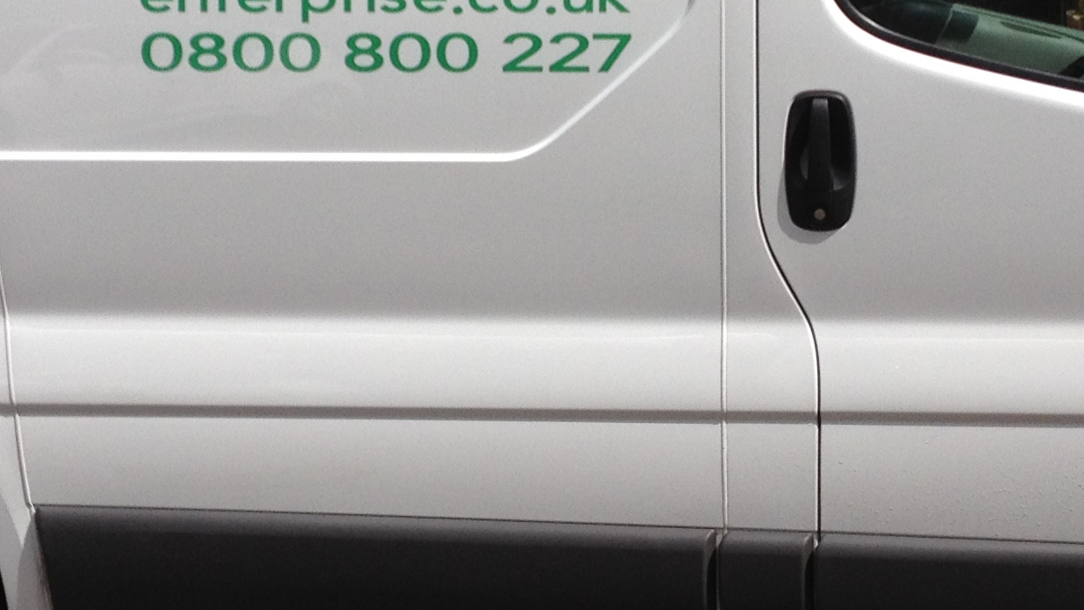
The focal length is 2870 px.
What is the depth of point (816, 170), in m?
4.679
